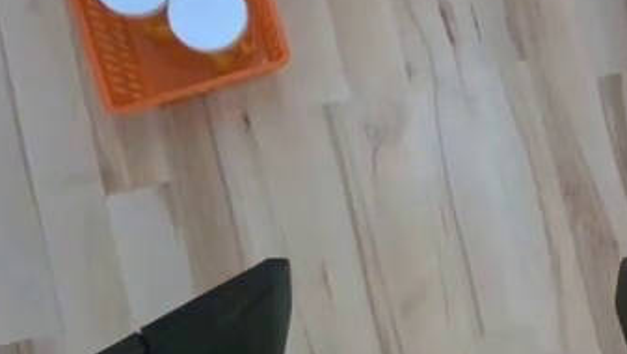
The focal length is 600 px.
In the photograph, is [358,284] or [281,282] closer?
[281,282]

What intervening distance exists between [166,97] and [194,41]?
3.7 cm

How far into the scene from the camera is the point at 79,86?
432mm

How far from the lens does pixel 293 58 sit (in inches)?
16.82

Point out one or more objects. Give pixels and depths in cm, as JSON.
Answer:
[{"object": "basket", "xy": [142, 56], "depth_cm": 42.4}]

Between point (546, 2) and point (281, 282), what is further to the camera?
point (546, 2)

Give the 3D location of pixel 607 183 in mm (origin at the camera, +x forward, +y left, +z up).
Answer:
(410, -211, -5)

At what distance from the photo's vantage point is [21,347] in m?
0.421

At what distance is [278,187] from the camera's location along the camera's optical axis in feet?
1.381

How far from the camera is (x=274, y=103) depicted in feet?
1.396

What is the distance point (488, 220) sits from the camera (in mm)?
413

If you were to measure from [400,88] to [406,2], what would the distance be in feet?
0.204

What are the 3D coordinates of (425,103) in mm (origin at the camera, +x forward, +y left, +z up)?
(421, -79, 52)

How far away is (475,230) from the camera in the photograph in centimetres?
41.3

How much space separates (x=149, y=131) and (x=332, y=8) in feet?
0.495

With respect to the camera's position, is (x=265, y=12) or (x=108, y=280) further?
(x=108, y=280)

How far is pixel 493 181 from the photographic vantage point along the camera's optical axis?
0.414m

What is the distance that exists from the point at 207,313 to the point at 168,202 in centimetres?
35.0
